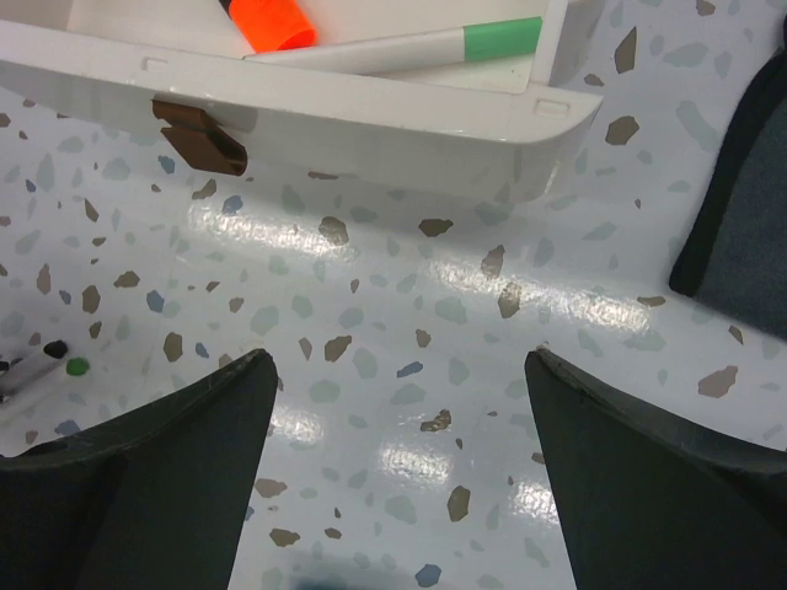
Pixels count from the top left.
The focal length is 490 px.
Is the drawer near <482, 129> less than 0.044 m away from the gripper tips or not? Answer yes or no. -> no
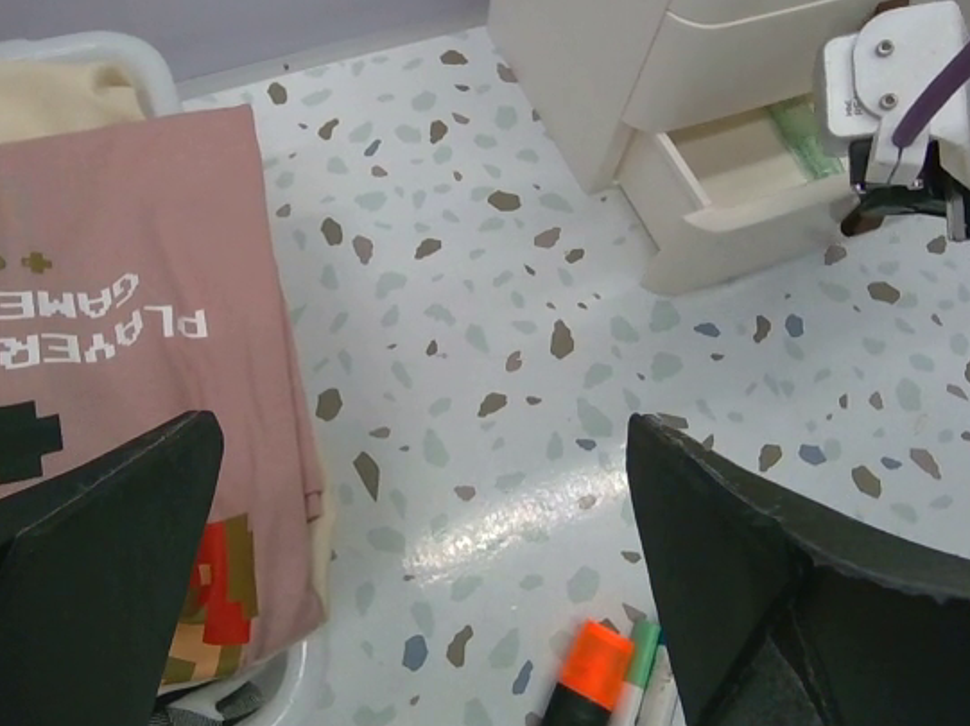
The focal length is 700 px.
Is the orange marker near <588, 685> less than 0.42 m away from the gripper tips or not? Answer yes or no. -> yes
